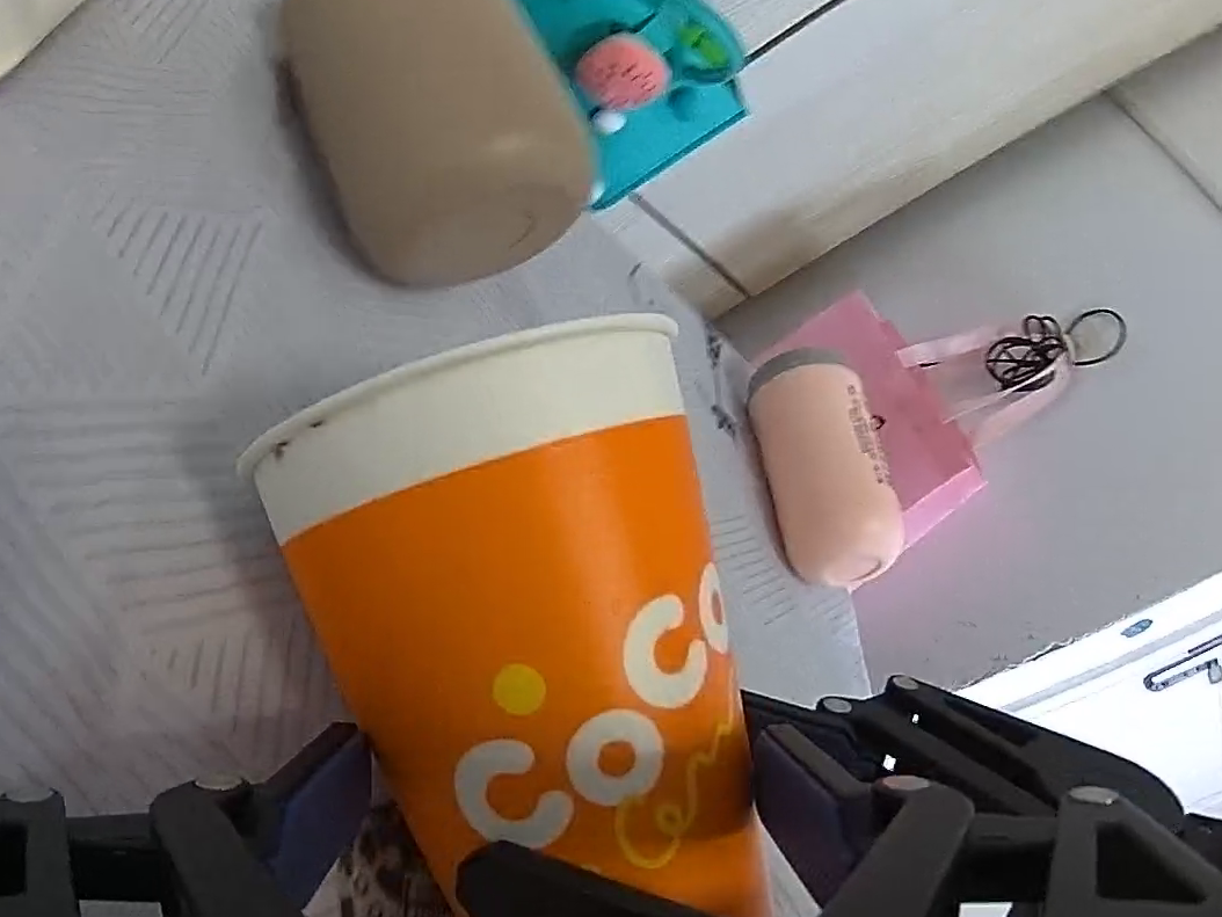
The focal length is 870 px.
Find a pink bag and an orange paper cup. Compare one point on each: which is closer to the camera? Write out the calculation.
Pink bag: at (933, 442), depth ≈ 86.1 cm
Orange paper cup: at (488, 521), depth ≈ 12.5 cm
Comparison: 12.5 < 86.1
Closer: orange paper cup
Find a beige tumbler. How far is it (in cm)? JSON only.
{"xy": [450, 133], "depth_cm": 20.6}
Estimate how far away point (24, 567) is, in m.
0.130
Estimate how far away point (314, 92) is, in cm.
22.5
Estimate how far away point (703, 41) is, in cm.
64.9
